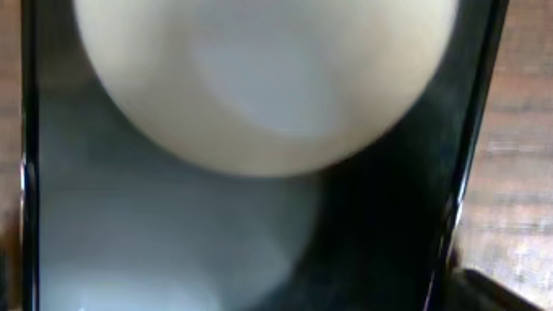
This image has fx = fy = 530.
Input: Distance of the spot at x=459, y=214 from the lens? Report lengths in m. Round it. Return JSON.
Output: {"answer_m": 0.10}
Input: Give the depth of the spot at x=137, y=222 relative to the camera. Report lengths in m. Round it. Return JSON.
Output: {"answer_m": 0.09}
Input: Estimate the camera's range to the spot at x=550, y=184. Report lengths in m. Round it. Return JSON.
Output: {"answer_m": 0.10}
